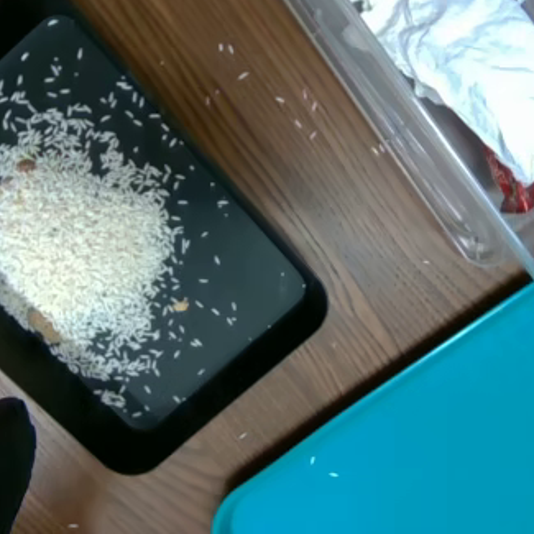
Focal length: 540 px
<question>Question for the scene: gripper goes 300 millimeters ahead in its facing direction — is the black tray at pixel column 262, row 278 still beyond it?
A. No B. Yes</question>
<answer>A</answer>
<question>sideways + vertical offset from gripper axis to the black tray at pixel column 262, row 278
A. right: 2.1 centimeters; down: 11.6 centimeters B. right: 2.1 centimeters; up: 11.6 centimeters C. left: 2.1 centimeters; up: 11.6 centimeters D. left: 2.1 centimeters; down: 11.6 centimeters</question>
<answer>D</answer>
